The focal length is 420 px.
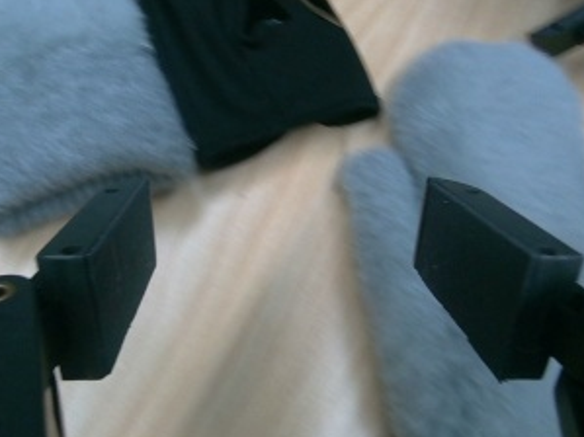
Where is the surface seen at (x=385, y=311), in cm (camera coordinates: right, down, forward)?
(3.4, 3.3, 15.6)

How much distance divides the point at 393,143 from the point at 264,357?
4.32 inches

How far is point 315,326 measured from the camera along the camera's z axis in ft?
0.521

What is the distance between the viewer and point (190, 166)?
0.159m

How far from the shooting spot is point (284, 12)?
0.643 feet

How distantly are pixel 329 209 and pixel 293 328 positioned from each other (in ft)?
0.170

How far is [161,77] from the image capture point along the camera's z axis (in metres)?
0.167

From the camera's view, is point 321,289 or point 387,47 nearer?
point 321,289

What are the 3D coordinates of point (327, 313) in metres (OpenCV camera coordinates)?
(0.013, 0.036, 0.161)

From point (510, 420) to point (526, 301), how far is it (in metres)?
0.071

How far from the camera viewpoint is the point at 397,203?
0.175m

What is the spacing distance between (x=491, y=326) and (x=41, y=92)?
161mm

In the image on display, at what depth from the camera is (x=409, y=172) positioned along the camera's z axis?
0.183 meters

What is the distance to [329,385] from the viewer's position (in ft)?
0.496

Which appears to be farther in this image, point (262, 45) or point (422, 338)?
point (262, 45)

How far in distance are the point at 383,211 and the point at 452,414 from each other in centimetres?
7.5

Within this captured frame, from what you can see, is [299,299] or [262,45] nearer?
[299,299]

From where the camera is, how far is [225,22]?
191mm

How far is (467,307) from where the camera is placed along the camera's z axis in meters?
0.091

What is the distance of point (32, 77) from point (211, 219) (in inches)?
3.43

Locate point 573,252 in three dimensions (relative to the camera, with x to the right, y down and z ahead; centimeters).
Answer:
(4.7, 0.6, 7.4)

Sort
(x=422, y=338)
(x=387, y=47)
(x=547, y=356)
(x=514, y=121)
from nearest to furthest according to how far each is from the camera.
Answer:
(x=547, y=356)
(x=422, y=338)
(x=514, y=121)
(x=387, y=47)

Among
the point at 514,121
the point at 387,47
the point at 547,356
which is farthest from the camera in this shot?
the point at 387,47
